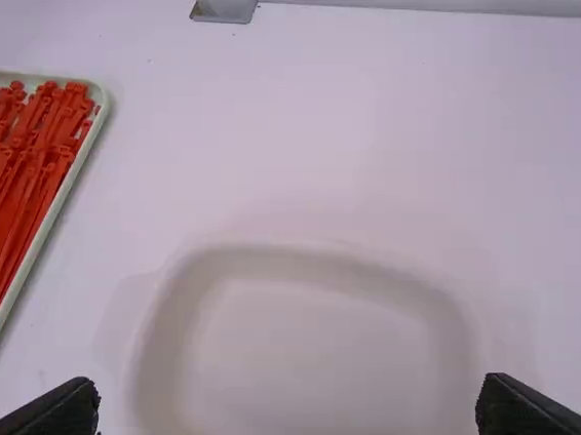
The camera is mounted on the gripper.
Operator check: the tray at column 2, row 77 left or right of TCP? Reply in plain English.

Left, judging by the image.

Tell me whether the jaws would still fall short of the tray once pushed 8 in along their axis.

yes

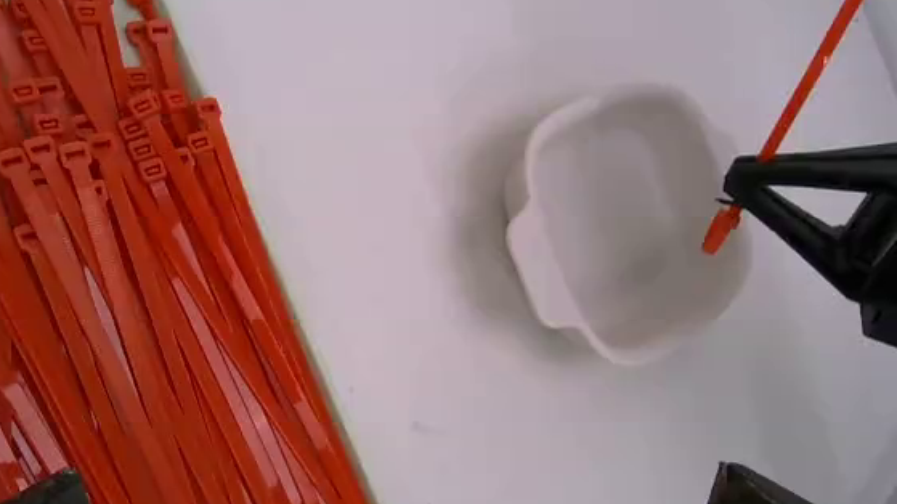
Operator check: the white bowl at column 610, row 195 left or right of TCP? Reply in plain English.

Right, judging by the image.

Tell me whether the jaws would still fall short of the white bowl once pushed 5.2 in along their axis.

yes

